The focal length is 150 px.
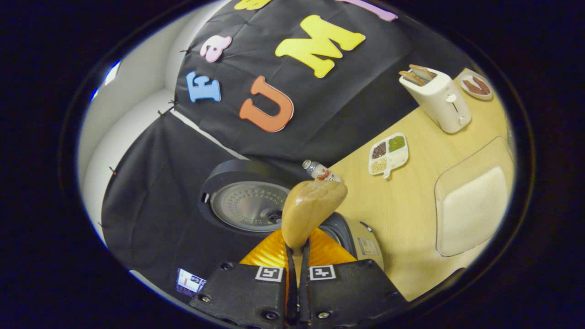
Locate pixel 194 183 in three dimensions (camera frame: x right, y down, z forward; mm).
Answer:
(-699, 122, 850)

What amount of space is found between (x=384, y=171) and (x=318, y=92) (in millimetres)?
474

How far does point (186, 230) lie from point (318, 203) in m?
1.209

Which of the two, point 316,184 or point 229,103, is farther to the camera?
point 229,103

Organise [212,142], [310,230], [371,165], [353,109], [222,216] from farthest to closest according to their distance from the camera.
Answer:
[212,142] > [353,109] > [371,165] > [222,216] > [310,230]

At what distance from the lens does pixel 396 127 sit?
1.605 feet

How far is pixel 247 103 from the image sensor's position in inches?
28.91

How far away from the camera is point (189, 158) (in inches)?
29.90

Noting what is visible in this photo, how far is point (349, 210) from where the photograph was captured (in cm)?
47.2

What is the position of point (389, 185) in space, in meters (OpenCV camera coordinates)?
(0.293, 0.063, 0.380)

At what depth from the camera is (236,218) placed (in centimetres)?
30.8

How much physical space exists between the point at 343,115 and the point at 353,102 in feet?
0.297

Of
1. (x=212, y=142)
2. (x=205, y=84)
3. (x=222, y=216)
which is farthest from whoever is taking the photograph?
(x=212, y=142)

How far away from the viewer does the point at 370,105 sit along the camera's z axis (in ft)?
1.762

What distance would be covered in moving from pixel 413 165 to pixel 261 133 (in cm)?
78.8

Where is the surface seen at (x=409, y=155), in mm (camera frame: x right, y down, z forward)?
(371, -46, 363)

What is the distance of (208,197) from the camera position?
9.69 inches

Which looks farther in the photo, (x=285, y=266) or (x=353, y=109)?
(x=353, y=109)

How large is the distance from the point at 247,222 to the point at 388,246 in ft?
1.154

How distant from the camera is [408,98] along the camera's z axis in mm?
426

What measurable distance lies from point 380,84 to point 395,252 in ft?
2.211

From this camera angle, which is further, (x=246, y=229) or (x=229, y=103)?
(x=229, y=103)

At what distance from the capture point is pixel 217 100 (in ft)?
2.474
